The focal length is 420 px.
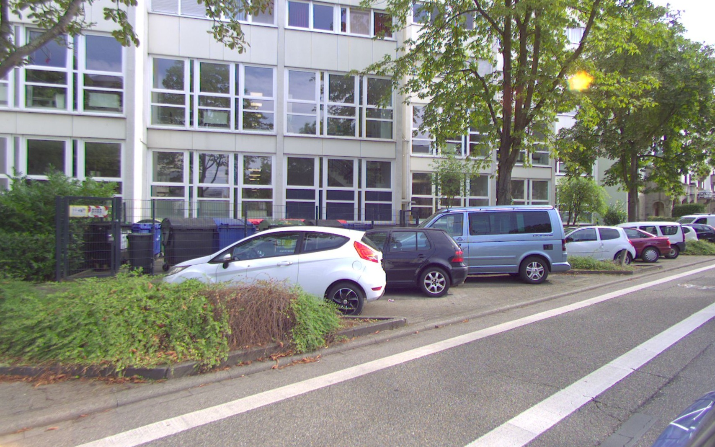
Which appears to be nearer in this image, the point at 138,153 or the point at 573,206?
the point at 138,153

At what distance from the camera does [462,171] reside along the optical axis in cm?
2192

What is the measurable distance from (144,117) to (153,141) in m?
0.96

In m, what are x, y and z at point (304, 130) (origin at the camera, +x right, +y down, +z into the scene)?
(-2.89, -4.94, 22.68)

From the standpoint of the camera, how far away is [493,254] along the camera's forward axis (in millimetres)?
10681

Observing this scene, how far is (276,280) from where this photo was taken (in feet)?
21.7

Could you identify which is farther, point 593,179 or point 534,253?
point 593,179

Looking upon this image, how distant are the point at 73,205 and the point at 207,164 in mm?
12957

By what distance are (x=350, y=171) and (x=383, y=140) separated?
3.66m

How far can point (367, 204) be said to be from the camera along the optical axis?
748 inches

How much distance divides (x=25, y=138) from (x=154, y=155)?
4.66m

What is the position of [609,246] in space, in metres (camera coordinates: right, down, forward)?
(8.99, 0.78, 15.04)

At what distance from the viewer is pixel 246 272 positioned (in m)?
6.66

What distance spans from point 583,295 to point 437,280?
3029mm

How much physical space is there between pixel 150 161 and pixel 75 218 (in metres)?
6.60

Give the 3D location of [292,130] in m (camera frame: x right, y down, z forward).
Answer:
(-2.86, -3.95, 18.31)

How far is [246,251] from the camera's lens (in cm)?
698

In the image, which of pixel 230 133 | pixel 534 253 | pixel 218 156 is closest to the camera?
pixel 534 253

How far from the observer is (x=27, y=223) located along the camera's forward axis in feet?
30.7

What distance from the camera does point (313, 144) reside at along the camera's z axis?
1827 centimetres

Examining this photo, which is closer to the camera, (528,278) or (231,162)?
(528,278)

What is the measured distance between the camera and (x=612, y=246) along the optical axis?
49.3 ft

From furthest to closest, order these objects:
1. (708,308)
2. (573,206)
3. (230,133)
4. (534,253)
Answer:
(573,206) > (230,133) > (534,253) > (708,308)
